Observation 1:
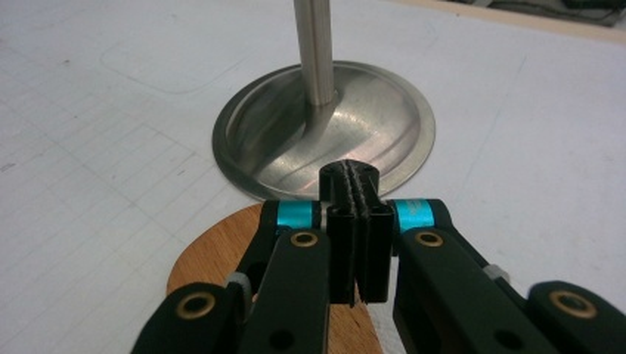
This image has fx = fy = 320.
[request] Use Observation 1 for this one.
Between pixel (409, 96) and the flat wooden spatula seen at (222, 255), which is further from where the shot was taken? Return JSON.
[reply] {"answer": "pixel (409, 96)"}
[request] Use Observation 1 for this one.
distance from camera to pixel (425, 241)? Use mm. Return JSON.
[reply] {"answer_mm": 65}
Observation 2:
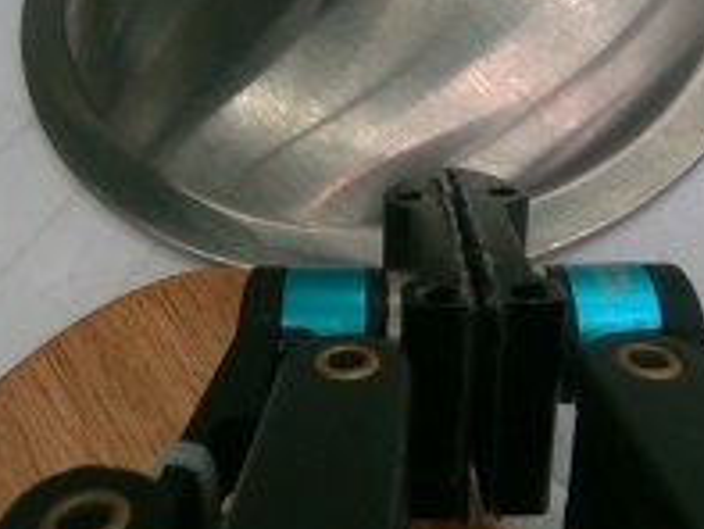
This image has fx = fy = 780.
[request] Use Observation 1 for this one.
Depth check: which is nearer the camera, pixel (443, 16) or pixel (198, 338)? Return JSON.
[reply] {"answer": "pixel (198, 338)"}
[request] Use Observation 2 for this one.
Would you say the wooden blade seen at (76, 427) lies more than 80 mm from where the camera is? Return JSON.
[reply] {"answer": true}
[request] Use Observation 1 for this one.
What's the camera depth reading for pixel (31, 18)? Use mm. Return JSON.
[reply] {"answer_mm": 399}
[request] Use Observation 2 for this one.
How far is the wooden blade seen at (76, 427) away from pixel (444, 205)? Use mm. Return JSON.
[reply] {"answer_mm": 60}
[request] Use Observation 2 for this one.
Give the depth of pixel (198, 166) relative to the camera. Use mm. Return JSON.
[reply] {"answer_mm": 132}
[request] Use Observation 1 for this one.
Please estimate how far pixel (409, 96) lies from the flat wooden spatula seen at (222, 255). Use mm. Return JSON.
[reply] {"answer_mm": 160}
